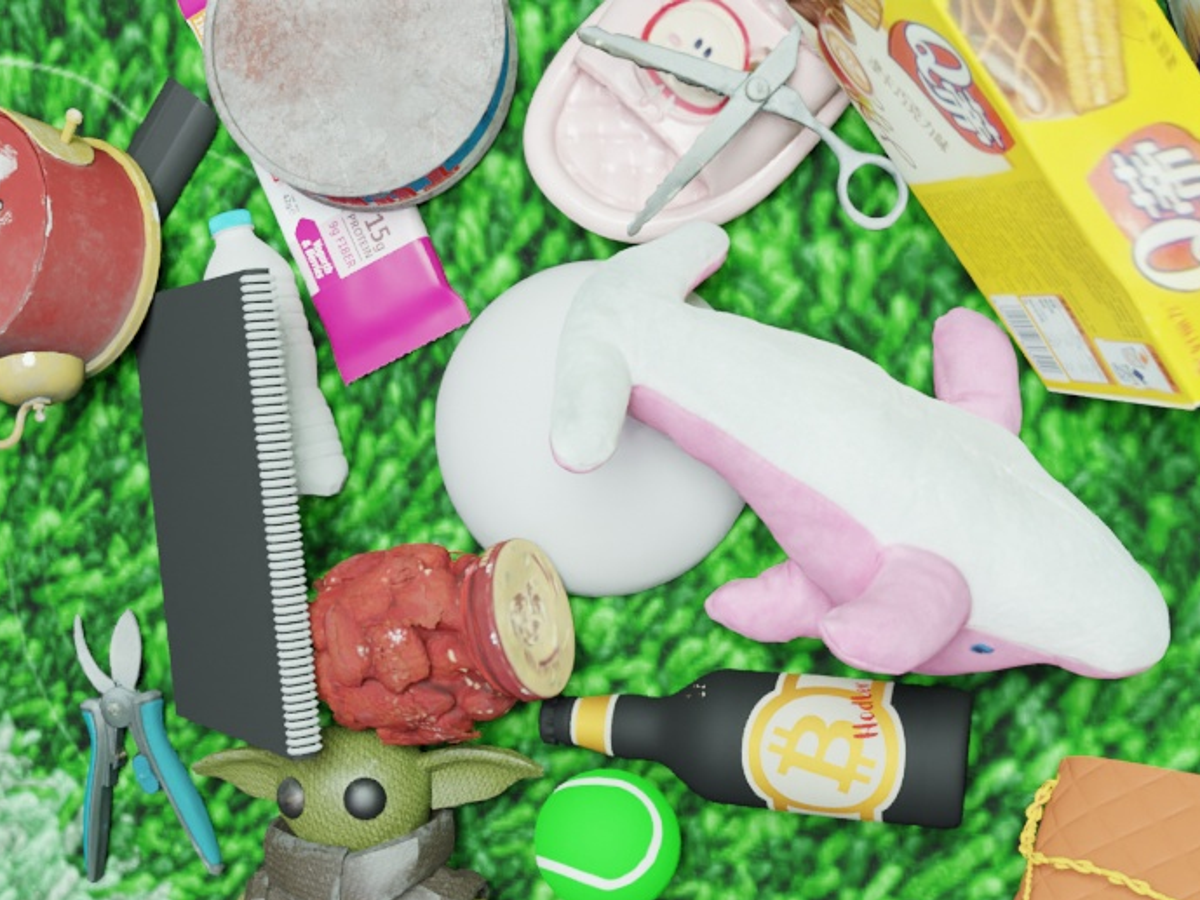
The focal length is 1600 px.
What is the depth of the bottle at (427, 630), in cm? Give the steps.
Opposite edges: (312, 641), (576, 641)
True size ≈ 11.7 cm
Size in pixels = 576 − 312 = 264 px
Depth = focal length × true size ÷ size in pixels = 1600 × 11.7 ÷ 264 = 70.9 cm
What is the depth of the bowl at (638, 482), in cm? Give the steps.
Opposite edges: (492, 301), (657, 586)
True size ≈ 14.4 cm
Size in pixels = √((657 − 492)² + (586 − 301)²) = 329 px
Depth = focal length × true size ÷ size in pixels = 1600 × 14.4 ÷ 329 = 70.0 cm
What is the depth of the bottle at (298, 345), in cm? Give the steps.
Opposite edges: (222, 212), (342, 489)
True size ≈ 14.1 cm
Size in pixels = √((342 − 222)² + (489 − 212)²) = 302 px
Depth = focal length × true size ÷ size in pixels = 1600 × 14.1 ÷ 302 = 74.7 cm
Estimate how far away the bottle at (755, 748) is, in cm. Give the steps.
Opposite edges: (540, 721), (968, 759)
True size ≈ 18.5 cm
Size in pixels = √((968 − 540)² + (759 − 721)²) = 430 px
Depth = focal length × true size ÷ size in pixels = 1600 × 18.5 ÷ 430 = 68.8 cm
